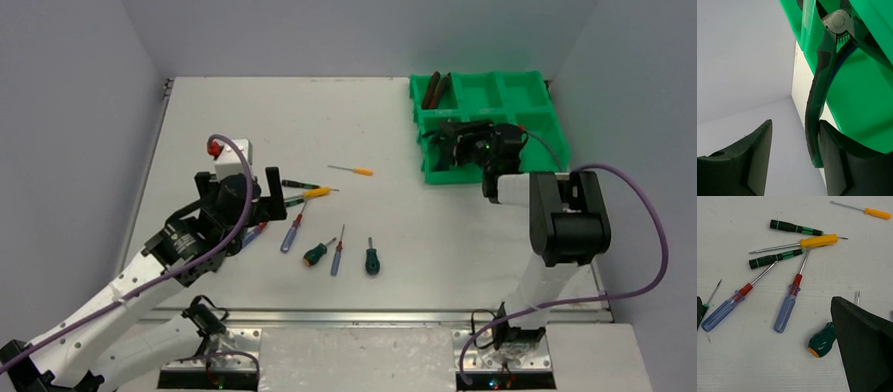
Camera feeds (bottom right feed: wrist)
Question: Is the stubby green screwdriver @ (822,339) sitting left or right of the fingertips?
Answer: Right, I think.

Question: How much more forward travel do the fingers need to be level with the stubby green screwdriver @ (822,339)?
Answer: The stubby green screwdriver @ (822,339) is 5.5 centimeters ahead.

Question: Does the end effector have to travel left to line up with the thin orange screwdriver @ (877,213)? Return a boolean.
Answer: false

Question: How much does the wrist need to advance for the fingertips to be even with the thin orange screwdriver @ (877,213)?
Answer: Approximately 27.0 centimeters.

